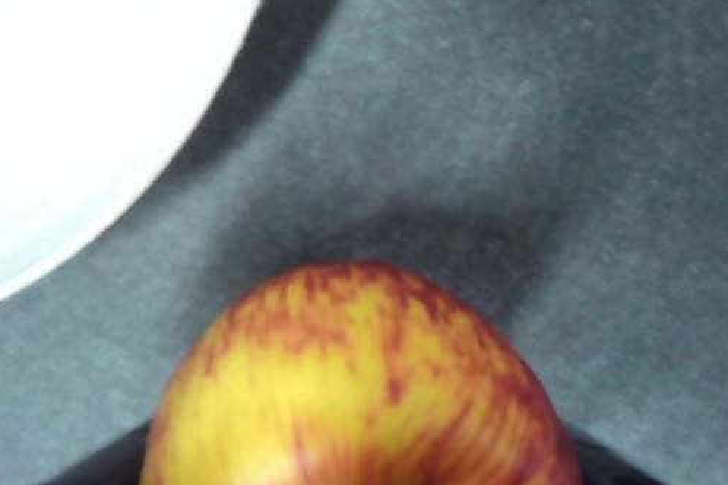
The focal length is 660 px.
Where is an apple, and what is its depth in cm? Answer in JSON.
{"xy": [353, 437], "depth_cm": 8.0}
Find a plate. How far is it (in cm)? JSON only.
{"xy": [47, 73], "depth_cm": 12.6}
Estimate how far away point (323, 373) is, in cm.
8.2
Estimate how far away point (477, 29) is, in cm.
12.7
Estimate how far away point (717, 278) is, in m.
0.14
